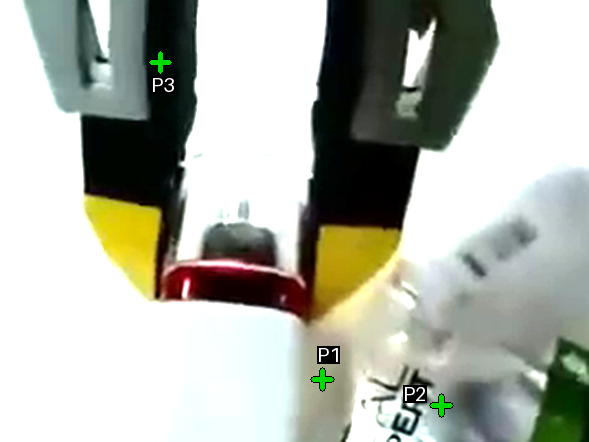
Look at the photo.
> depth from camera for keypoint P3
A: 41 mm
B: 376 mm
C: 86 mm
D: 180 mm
C: 86 mm
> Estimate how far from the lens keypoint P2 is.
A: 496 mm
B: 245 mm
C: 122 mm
C: 122 mm
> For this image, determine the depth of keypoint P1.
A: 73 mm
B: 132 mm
B: 132 mm
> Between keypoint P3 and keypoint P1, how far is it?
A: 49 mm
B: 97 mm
B: 97 mm
